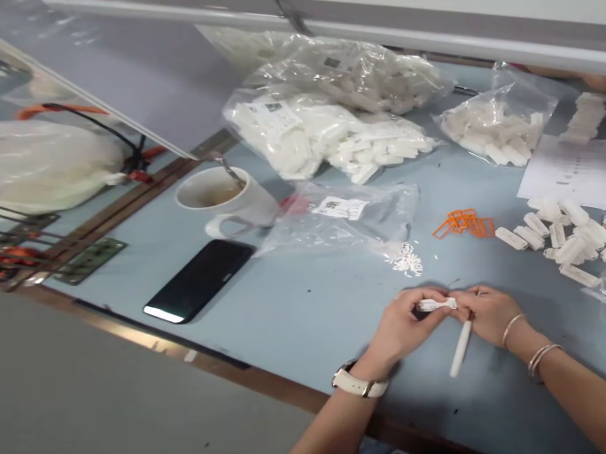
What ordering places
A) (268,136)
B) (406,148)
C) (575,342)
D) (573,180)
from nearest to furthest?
(575,342)
(573,180)
(406,148)
(268,136)

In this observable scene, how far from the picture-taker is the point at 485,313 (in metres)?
0.277

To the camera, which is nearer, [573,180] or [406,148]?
[573,180]

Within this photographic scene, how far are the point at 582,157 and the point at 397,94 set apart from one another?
0.450m

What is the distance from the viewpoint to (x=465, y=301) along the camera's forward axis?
29.9 cm

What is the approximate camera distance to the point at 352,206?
0.481 m

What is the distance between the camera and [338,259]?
0.485 meters

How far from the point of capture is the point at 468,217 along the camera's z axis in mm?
415

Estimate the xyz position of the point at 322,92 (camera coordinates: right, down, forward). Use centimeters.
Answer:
(3.3, -32.4, 60.2)

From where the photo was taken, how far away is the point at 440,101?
2.051ft

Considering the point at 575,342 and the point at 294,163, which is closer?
the point at 575,342

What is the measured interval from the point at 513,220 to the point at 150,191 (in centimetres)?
70.3

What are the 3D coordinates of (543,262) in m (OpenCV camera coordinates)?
(0.316, 0.067, 0.313)

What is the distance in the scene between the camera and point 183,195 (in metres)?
0.582

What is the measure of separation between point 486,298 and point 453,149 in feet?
1.339

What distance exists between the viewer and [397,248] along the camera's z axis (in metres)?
0.448

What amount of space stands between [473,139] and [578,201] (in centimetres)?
24.5

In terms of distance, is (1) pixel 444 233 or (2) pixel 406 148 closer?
(1) pixel 444 233

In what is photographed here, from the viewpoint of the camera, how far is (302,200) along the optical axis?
1.900 ft

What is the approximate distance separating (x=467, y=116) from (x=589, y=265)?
0.419 m

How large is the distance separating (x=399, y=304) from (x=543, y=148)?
46.0cm

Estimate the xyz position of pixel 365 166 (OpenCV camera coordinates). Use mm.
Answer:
(97, -147, 547)

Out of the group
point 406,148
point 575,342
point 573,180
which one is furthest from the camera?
point 406,148
